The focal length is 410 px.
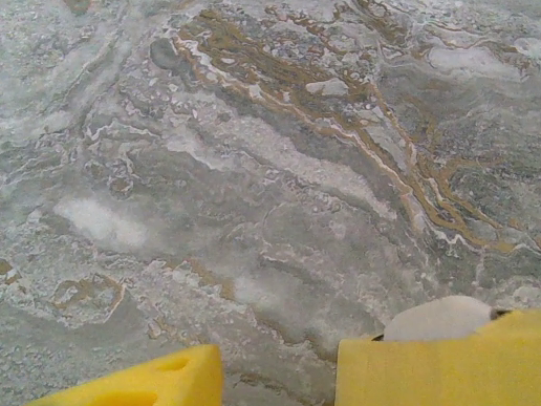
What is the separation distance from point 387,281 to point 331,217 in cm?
2.9

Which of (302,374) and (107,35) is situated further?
(107,35)

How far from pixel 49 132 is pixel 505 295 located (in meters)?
0.173

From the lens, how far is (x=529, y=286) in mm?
137

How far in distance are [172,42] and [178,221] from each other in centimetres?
7.6

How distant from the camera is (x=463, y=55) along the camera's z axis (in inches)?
6.65

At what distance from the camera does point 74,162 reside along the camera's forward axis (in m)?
0.151

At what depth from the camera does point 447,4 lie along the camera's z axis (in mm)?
178

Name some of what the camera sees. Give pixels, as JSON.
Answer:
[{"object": "box", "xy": [480, 399]}]

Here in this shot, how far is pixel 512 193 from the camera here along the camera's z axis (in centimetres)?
14.8

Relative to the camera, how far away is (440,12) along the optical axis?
0.176 metres

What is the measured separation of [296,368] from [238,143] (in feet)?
0.266

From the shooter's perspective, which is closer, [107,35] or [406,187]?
[406,187]

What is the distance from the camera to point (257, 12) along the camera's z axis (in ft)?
0.574

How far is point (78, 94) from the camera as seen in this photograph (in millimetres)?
161

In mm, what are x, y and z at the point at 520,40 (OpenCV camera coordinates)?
(109, -71, 172)

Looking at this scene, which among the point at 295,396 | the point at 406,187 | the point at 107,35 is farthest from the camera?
the point at 107,35

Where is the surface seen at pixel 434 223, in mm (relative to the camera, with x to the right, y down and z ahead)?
(59, 8, 144)
